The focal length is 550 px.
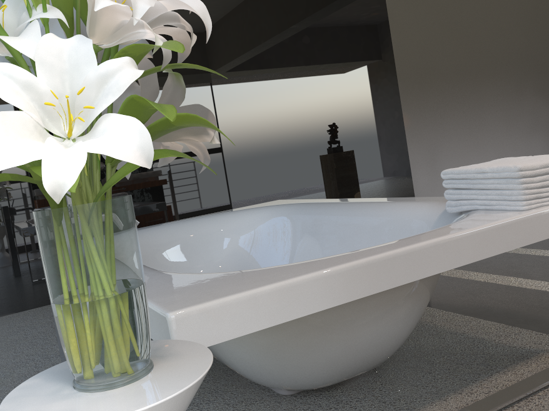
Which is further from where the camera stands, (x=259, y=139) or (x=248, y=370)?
(x=259, y=139)

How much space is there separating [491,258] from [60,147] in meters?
2.97

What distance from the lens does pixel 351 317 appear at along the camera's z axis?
1512 mm

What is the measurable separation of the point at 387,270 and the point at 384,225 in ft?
3.16

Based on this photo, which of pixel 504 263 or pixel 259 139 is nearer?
pixel 504 263

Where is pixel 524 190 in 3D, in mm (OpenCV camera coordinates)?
(690, -41, 1549)

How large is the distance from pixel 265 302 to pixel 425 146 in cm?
466

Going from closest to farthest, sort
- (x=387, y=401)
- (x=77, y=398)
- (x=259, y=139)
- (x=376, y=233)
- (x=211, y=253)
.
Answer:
(x=77, y=398) < (x=387, y=401) < (x=376, y=233) < (x=211, y=253) < (x=259, y=139)

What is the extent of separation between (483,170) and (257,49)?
3.28 metres

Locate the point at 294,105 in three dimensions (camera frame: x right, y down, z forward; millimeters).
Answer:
(170, -868, 4774)

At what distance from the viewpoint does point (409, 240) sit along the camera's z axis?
1391 millimetres

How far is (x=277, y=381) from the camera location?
168cm

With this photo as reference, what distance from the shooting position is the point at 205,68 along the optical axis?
0.82m

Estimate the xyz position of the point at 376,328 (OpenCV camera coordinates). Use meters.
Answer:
(0.28, 0.34, 1.57)

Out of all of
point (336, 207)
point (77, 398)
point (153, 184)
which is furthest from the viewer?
point (153, 184)

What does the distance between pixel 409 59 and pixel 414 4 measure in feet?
1.83

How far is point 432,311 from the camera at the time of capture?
2.42 metres

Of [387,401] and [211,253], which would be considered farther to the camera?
[211,253]

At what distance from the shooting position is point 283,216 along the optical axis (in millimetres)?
2907

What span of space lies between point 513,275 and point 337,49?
114 inches

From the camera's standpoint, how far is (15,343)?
297 cm

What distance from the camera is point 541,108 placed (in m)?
6.28

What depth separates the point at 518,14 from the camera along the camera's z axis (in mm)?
6114
